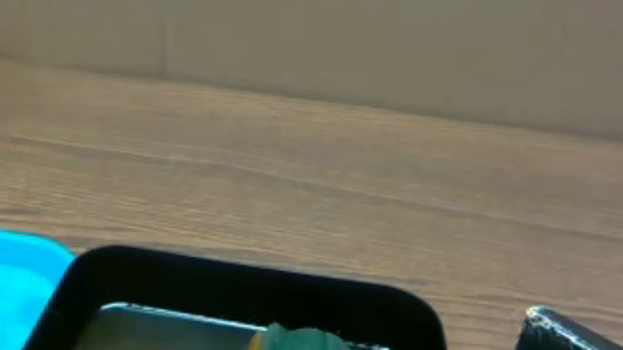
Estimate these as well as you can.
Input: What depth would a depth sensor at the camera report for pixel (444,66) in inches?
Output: 24.3 in.
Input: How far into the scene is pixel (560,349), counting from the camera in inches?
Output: 3.6 in.
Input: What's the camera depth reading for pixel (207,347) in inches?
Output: 13.2 in.
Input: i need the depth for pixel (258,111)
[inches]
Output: 23.6 in.
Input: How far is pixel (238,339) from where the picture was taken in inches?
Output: 13.5 in.
